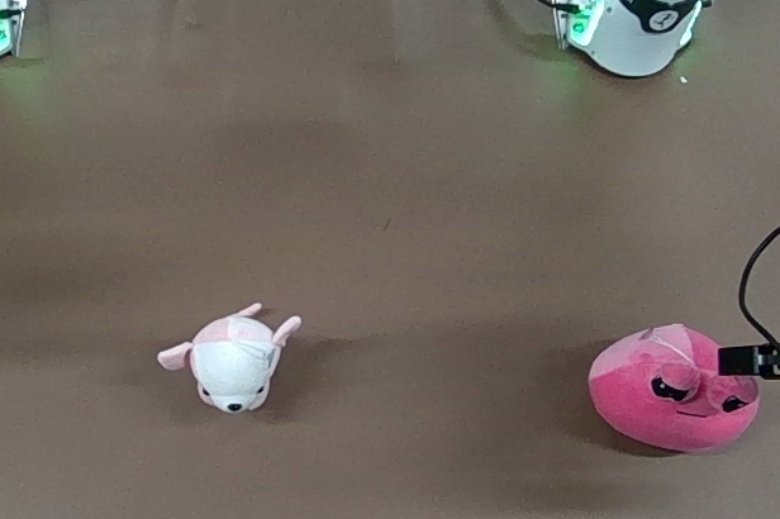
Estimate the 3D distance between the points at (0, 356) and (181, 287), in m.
0.26
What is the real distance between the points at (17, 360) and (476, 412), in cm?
62.4
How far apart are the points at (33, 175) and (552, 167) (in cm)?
76.6
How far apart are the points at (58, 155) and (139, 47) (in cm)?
22.8
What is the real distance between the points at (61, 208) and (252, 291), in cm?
31.2
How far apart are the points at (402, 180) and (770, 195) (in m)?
0.53
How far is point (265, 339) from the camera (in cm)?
96.4
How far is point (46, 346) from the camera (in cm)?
114.4
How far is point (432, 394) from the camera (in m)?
1.11
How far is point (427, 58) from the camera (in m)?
1.30
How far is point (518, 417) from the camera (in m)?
1.09
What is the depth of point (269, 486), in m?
1.07
